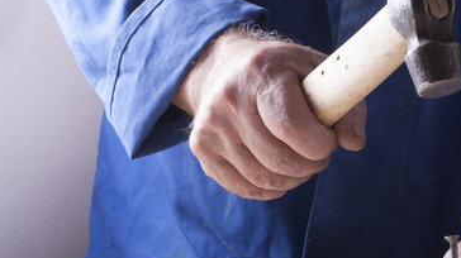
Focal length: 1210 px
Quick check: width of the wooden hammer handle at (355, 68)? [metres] From the image, the width of the wooden hammer handle at (355, 68) is estimated at 0.031 metres.
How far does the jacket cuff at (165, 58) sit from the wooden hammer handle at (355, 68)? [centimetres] Taking depth into account, the wooden hammer handle at (355, 68) and the jacket cuff at (165, 58) are 15.5 centimetres apart.
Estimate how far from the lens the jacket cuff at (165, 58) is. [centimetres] The jacket cuff at (165, 58) has a depth from the camera of 78.9 centimetres.
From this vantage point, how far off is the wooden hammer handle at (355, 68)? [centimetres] In this image, the depth of the wooden hammer handle at (355, 68) is roughly 69.4 centimetres.
